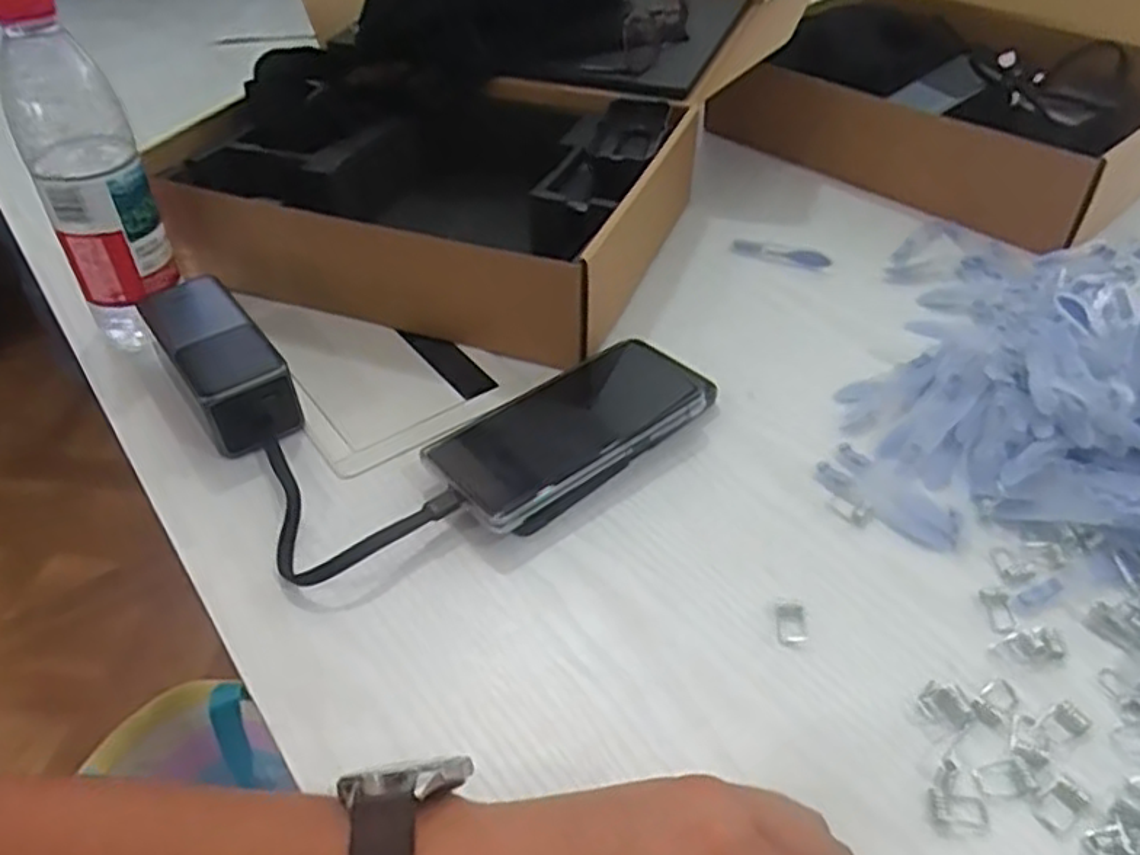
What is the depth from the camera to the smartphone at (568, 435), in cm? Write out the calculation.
Edges: (463, 500), (684, 364)
Real span parallel to the image plane ≈ 15.0 cm
Span in pixels = sqrt((684 - 463)^2 + (500 - 364)^2) = 259 px
Focal length ≈ 850 px
Depth = focal length * real span / span in pixels = 850 * 15.0 / 259 = 49.2 cm
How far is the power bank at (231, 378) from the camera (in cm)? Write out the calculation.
Edges: (180, 282), (278, 438)
Real span parallel to the image plane ≈ 11.4 cm
Span in pixels = sqrt((278 - 180)^2 + (438 - 282)^2) = 184 px
Depth = focal length * real span / span in pixels = 850 * 11.4 / 184 = 52.7 cm
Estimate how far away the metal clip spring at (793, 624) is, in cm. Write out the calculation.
Edges: (791, 602), (791, 645)
Real span parallel to the image plane ≈ 2.1 cm
Span in pixels = 645 - 602 = 43 px
Depth = focal length * real span / span in pixels = 850 * 2.1 / 43 = 41.5 cm
